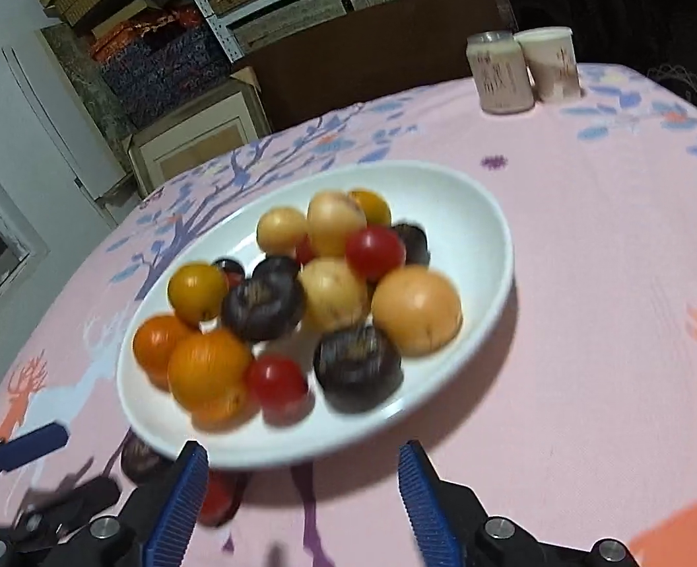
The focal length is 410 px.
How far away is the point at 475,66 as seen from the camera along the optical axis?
1.294 feet

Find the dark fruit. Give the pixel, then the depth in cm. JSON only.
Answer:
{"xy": [144, 460], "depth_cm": 18.7}

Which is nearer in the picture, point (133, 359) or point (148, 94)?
point (133, 359)

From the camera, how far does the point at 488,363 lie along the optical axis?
185 millimetres

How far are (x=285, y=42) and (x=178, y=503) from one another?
1400 millimetres

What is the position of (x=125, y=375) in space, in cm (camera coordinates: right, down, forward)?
(-13.9, 5.4, 22.2)

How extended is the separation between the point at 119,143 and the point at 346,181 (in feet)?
5.233

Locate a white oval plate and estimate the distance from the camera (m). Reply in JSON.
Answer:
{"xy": [474, 212], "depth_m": 0.236}

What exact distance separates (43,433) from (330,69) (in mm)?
1295

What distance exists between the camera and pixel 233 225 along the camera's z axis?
0.337m

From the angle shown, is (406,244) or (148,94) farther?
(148,94)

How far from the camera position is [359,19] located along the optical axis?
108.8 centimetres

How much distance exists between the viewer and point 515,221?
10.32 inches

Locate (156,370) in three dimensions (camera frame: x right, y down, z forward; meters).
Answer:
(-0.113, 0.049, 0.217)

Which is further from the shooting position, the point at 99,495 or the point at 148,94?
the point at 148,94

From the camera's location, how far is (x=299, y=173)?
467mm

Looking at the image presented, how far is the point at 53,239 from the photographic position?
120.7 centimetres

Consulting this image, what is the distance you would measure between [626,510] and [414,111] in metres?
0.491

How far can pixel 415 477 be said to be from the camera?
10.1 centimetres
